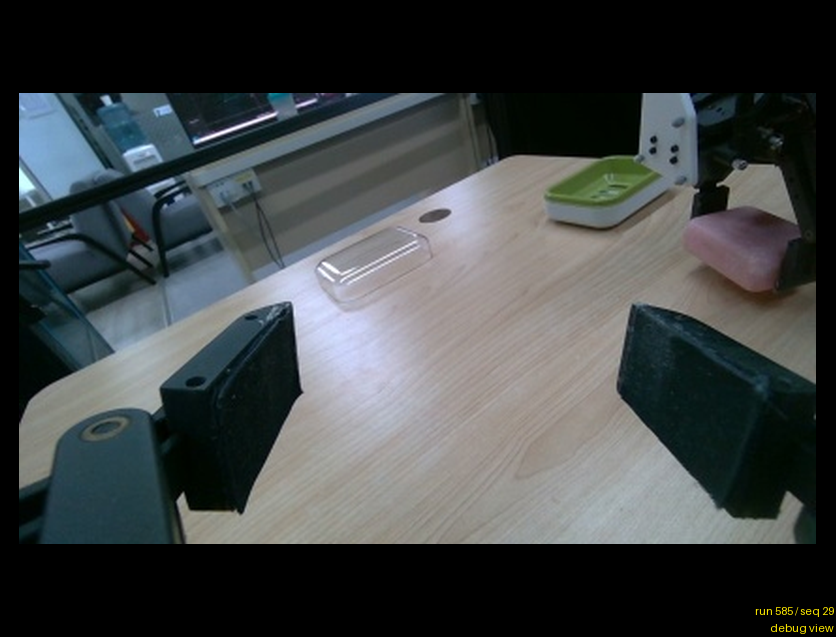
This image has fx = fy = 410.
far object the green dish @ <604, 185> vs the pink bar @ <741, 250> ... green dish
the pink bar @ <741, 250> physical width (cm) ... 6.8
